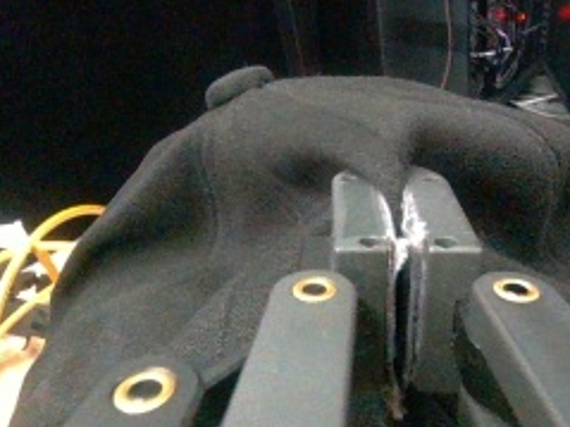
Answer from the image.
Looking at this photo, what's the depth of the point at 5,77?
117.7 centimeters

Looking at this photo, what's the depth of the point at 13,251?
51.8 centimeters

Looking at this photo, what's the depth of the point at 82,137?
133.8 centimeters

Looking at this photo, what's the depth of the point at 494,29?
182.4 centimeters

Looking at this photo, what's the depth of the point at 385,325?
8.4 centimeters

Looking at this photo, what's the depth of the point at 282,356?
6.2 centimeters

